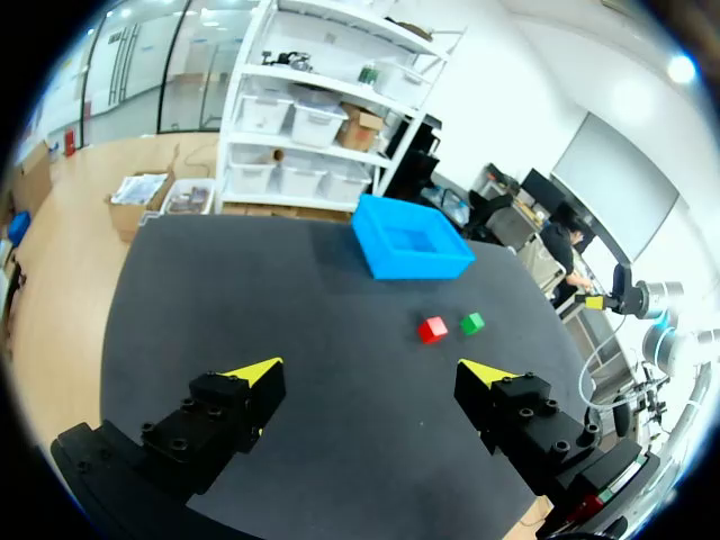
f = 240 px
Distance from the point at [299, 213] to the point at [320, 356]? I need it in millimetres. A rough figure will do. approx. 1477 mm
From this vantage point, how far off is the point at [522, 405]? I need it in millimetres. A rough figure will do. approx. 54 mm
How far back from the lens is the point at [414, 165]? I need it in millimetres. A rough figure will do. approx. 1689 mm
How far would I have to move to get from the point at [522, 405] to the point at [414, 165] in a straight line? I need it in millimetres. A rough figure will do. approx. 1886 mm
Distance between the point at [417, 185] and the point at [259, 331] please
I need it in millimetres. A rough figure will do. approx. 1878 mm
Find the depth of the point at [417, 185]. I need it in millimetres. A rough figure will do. approx. 1860 mm
